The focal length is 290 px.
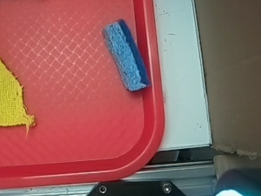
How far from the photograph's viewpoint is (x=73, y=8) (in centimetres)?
31.2

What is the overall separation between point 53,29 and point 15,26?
0.043 meters

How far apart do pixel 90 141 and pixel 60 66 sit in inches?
3.46

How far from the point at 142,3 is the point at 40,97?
14.8cm

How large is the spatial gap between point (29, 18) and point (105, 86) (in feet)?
0.372

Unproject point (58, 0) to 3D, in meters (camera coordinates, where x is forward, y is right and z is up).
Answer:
(0.311, -0.079, 0.109)

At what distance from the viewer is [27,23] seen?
0.306 metres

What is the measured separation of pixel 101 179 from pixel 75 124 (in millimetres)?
63

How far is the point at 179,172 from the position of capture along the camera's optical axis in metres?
0.312

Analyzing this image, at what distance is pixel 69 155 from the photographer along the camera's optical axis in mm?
306

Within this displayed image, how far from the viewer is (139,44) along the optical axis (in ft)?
1.017

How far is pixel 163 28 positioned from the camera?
321mm

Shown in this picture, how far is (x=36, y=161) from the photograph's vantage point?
30.2 centimetres

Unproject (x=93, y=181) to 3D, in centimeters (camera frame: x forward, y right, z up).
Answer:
(29.8, -3.8, -8.7)

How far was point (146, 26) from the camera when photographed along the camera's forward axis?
0.992ft

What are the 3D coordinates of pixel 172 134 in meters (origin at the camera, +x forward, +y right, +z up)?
(0.316, 0.045, -0.039)

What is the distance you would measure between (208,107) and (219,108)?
2.9cm

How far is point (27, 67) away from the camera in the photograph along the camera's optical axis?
0.998 ft
